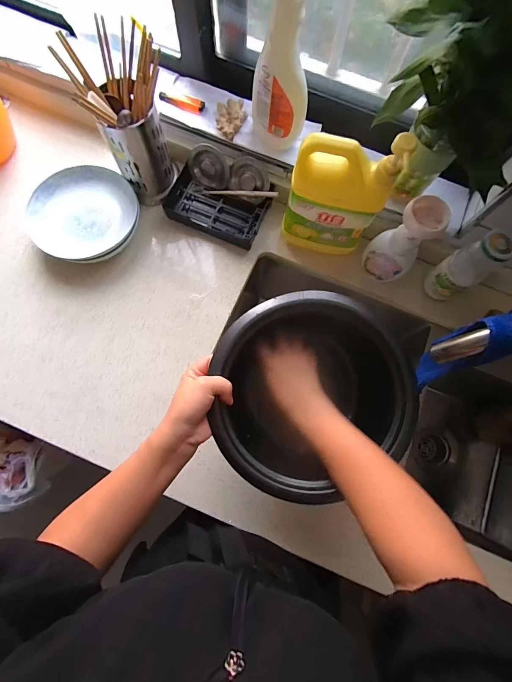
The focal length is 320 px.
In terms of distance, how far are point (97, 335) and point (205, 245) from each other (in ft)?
0.873

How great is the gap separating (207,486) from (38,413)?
0.316 m

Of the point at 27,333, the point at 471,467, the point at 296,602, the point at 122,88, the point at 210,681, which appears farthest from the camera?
the point at 471,467

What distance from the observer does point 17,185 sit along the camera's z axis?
2.095 feet

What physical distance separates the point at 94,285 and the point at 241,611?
558 mm

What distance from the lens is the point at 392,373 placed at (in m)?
0.380

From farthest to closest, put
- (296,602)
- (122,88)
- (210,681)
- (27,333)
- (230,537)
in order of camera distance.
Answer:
(27,333)
(122,88)
(230,537)
(296,602)
(210,681)

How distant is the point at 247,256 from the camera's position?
63.1cm

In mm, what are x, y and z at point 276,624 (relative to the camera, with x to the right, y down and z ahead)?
(15, 210, 235)

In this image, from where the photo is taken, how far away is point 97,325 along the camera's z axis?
0.585 meters

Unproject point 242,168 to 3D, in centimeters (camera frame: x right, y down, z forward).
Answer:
(-2.5, -33.0, 60.9)

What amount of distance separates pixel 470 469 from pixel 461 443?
6.0 centimetres

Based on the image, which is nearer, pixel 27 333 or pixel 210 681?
pixel 210 681

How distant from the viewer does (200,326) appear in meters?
0.592

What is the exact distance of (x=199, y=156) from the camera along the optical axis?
2.000 feet

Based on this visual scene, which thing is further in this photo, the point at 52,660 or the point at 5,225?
the point at 5,225

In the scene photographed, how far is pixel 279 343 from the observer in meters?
0.439

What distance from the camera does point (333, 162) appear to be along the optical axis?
437 mm

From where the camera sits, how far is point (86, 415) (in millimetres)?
550

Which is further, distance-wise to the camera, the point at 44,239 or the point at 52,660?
the point at 44,239

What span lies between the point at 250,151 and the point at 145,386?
0.479 metres

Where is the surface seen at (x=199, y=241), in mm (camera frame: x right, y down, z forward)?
(-112, -197, 630)

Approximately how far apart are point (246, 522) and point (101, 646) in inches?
13.23
